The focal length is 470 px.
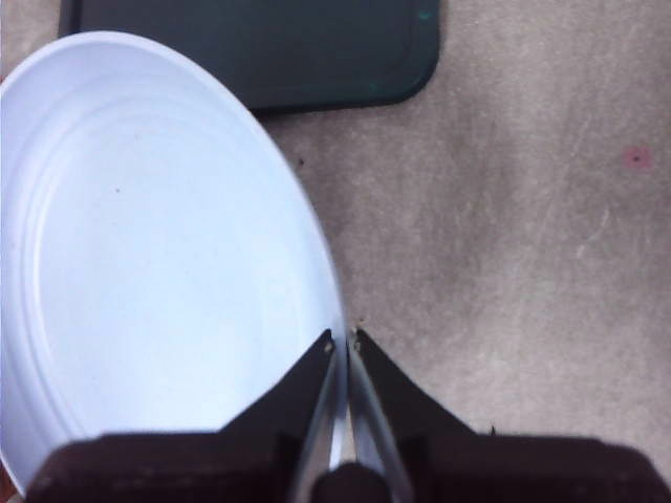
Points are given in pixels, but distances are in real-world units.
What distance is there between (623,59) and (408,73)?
94mm

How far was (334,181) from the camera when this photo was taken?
10.04 inches

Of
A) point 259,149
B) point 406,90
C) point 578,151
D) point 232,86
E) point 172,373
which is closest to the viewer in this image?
point 259,149

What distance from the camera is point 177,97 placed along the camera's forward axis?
0.156 meters

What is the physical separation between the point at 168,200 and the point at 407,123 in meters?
0.126

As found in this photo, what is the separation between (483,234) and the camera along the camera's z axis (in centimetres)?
22.3

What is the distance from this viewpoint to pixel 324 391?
9.7 cm

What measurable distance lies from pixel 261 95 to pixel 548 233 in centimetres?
16.9

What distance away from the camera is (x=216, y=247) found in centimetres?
17.2

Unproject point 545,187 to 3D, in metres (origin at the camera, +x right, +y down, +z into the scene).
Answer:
(0.091, -0.029, 0.214)

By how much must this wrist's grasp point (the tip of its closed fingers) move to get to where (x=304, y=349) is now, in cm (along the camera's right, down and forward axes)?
(-1.3, 0.7, 2.1)

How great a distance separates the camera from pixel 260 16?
10.75 inches

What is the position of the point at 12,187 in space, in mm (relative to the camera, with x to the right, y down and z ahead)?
(-139, -27, 199)

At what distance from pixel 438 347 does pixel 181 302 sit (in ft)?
0.393

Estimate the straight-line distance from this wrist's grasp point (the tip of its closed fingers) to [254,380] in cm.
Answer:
5.4

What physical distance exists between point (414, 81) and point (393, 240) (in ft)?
0.260

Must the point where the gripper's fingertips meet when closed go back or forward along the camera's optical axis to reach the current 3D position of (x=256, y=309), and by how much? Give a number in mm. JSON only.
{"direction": "forward", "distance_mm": 34}

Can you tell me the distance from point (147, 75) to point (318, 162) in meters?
0.115

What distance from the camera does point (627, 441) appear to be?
19.5 cm

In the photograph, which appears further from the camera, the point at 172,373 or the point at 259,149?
the point at 172,373

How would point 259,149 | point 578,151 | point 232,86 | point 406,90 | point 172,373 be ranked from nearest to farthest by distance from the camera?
1. point 259,149
2. point 172,373
3. point 578,151
4. point 406,90
5. point 232,86

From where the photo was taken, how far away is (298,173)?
0.264 metres

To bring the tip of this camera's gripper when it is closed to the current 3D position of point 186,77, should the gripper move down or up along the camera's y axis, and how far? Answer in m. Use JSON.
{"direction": "up", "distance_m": 0.080}

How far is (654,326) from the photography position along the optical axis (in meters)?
0.195

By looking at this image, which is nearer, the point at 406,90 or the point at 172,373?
the point at 172,373

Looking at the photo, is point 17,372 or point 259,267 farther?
point 17,372

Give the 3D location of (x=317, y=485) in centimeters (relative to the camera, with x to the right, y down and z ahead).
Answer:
(-0.4, 3.2, 6.4)
